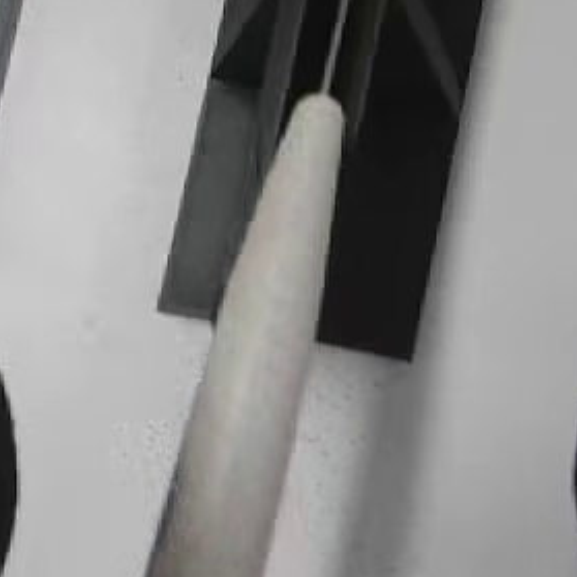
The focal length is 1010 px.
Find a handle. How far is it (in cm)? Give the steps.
Pixel: (265, 317)
Endpoints: (191, 416), (294, 441)
Span in the image = sqrt((294 - 191)**2 + (441 - 416)**2) = 106 px
Real span ~ 1.7 cm
Distance from the camera = focal length * real span / span in the image = 1010 * 1.7 / 106 = 16.2 cm
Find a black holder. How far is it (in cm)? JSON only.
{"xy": [346, 73], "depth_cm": 18.3}
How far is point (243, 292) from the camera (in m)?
0.17
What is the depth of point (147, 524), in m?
0.30
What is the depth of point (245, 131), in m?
0.31
